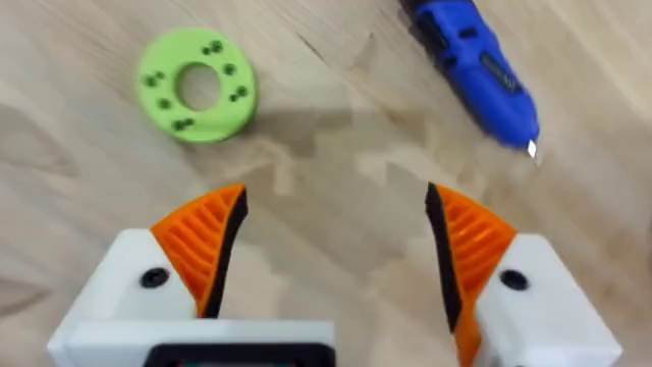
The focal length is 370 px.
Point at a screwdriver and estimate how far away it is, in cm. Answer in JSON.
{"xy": [474, 65], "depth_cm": 30.4}
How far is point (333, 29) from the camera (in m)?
0.32
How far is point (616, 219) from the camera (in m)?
0.40
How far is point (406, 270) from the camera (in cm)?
36.9
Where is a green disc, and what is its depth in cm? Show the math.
Location: (196, 84)
Edge pixels: (137, 85), (255, 85)
Size in pixels = 255 - 137 = 118 px
Physical size ≈ 8.9 cm
Distance from the camera = focal length × physical size / size in pixels = 370 × 8.9 / 118 = 27.9 cm
